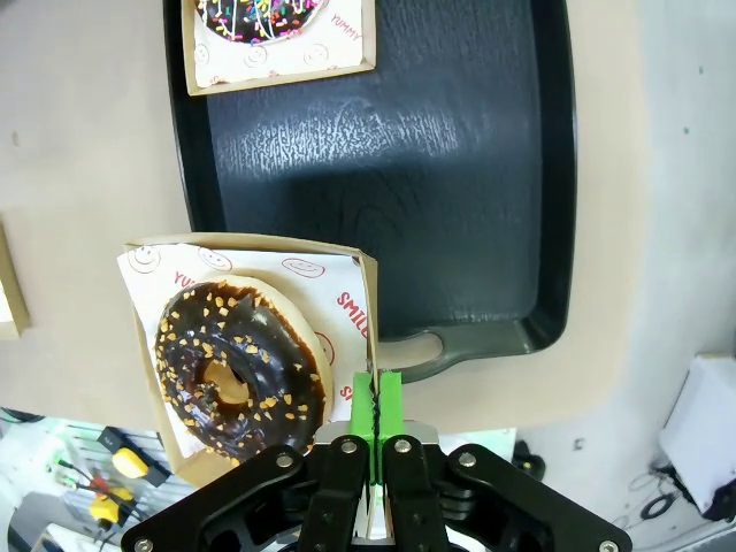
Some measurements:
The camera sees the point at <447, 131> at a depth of 28.7 centimetres.
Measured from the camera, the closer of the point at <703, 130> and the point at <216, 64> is the point at <216, 64>.
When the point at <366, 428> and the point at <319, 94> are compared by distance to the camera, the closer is the point at <366, 428>.
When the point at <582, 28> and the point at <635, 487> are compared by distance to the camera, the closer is the point at <582, 28>.
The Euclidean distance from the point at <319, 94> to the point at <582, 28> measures 21.3 centimetres.
